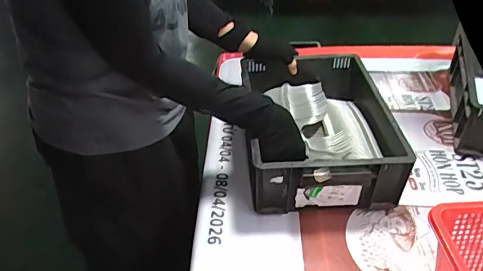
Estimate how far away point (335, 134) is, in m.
0.750
